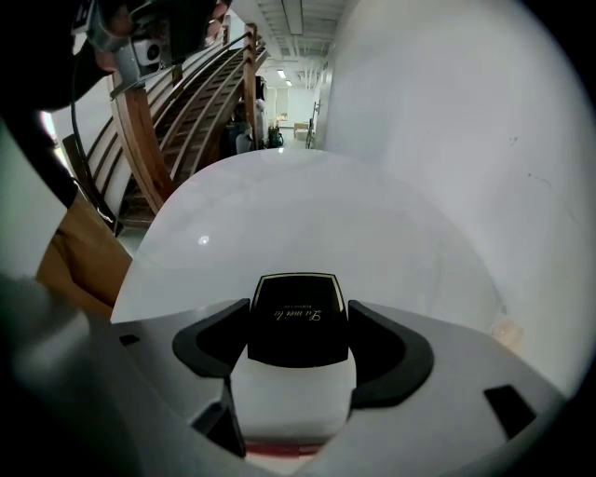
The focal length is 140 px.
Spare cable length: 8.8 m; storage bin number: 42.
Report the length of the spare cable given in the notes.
8.8 m
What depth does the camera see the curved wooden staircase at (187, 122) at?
~1.29 metres.
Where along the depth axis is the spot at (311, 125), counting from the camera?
~3.05 metres.
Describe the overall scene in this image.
A wide-angle wrist or gripper camera looks over a smooth white surface, with a dark, gold-edged object held between two black gripper fingers. A wooden staircase rises on the left and a plain white wall runs along the right. A bright hallway or room stretches away in the background.
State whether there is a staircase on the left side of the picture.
Yes, there is.
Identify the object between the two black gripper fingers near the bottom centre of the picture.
It is a black object with a thin gold border and light script lettering.
